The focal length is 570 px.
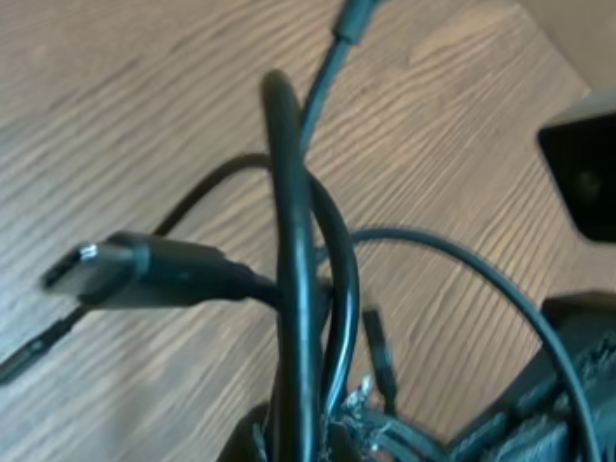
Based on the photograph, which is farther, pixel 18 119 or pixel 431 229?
pixel 431 229

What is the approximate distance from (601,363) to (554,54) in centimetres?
65.4

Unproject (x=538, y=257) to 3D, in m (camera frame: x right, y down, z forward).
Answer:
(0.218, 0.025, 0.537)

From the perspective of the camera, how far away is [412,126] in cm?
52.1

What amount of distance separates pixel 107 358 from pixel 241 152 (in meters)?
0.176

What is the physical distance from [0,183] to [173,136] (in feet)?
0.379

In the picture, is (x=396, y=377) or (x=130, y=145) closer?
(x=130, y=145)

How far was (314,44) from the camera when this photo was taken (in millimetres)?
501

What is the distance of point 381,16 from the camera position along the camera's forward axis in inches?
22.10

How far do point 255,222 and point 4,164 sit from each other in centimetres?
16.1

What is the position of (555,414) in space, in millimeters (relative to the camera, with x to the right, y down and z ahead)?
(59, 44, 133)

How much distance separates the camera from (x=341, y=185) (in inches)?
17.80

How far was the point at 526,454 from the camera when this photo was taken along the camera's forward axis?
12.5 cm

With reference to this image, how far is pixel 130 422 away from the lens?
310 mm

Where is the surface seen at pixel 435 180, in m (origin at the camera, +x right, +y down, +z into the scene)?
(0.113, -0.045, 0.508)

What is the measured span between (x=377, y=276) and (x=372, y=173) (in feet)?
0.298

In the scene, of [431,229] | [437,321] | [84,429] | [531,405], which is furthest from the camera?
[431,229]

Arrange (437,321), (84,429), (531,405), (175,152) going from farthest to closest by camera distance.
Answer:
(437,321) > (175,152) > (84,429) > (531,405)

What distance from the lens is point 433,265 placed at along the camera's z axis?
0.467 meters

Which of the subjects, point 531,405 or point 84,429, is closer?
point 531,405

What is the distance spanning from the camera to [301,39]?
1.622 feet

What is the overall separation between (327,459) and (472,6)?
66.6 centimetres

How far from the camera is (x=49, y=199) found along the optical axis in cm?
33.6
